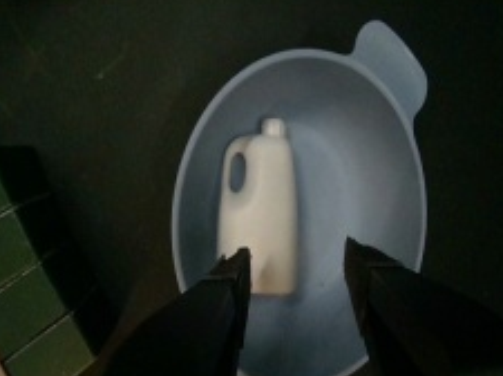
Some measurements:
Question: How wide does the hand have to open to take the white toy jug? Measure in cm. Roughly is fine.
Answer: 4 centimeters

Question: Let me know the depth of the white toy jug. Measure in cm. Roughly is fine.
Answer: 18 centimeters

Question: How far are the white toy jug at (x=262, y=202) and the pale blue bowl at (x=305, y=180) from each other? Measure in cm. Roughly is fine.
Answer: 4 centimeters

